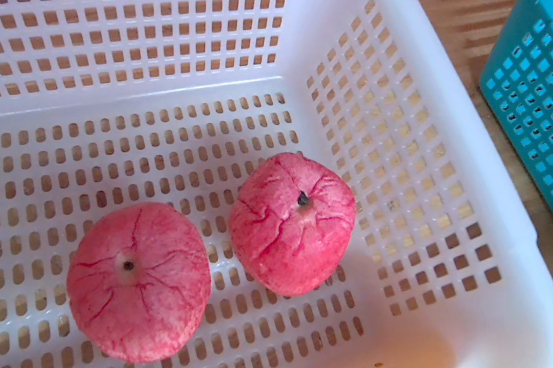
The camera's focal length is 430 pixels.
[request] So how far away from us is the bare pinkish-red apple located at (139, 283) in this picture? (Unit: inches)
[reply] about 7.3 in
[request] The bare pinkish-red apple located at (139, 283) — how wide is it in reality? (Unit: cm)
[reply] about 6.1 cm
